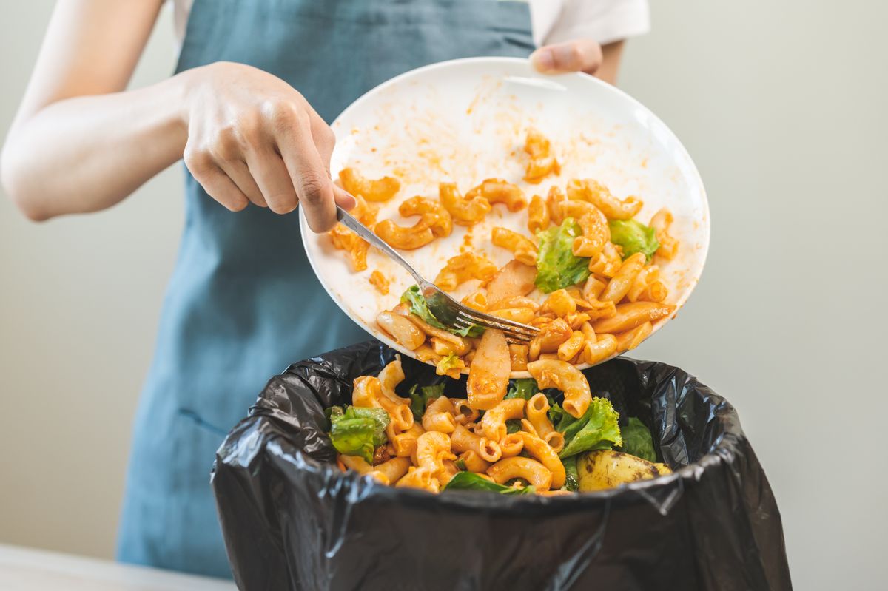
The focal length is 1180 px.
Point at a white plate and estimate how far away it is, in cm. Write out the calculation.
Location: (485, 146)
Edge pixels: (300, 214), (687, 154)
Span in pixels = √((687 − 300)² + (214 − 154)²) = 392 px
Actual span ≈ 27.6 cm
Distance = focal length × actual span ÷ span in pixels = 1180 × 27.6 ÷ 392 = 83.1 cm
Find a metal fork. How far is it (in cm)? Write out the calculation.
Location: (439, 297)
Edge pixels: (337, 217), (527, 342)
Span in pixels = √((527 − 337)² + (342 − 217)²) = 227 px
Actual span ≈ 14.1 cm
Distance = focal length × actual span ÷ span in pixels = 1180 × 14.1 ÷ 227 = 73.3 cm
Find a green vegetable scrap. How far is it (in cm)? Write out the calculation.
Location: (482, 484)
Edge pixels: (448, 482), (533, 492)
Span in pixels = √((533 − 448)² + (492 − 482)²) = 86 px
Actual span ≈ 4.7 cm
Distance = focal length × actual span ÷ span in pixels = 1180 × 4.7 ÷ 86 = 64.5 cm
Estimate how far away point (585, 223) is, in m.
0.781
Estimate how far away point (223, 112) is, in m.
0.697
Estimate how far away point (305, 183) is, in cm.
68.1
